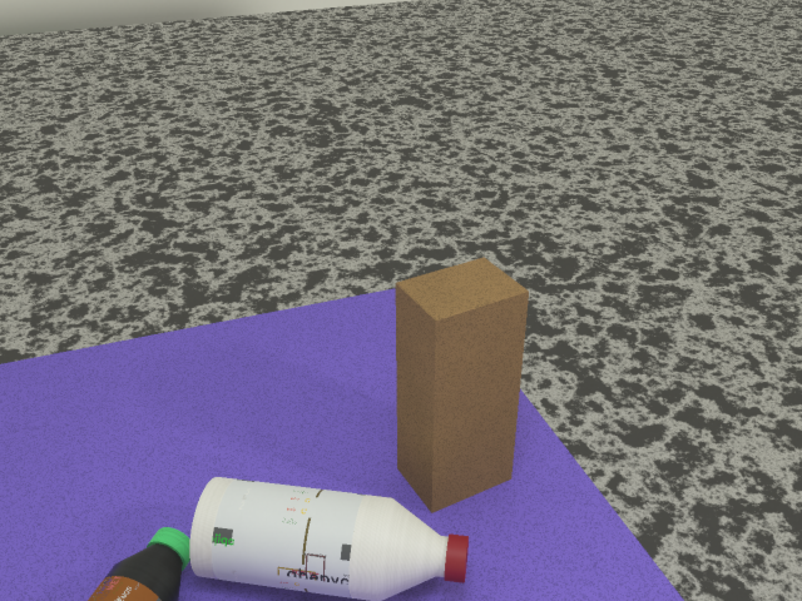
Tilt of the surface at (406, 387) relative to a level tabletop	90°
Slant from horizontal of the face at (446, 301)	0°
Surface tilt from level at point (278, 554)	60°
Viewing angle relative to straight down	58°
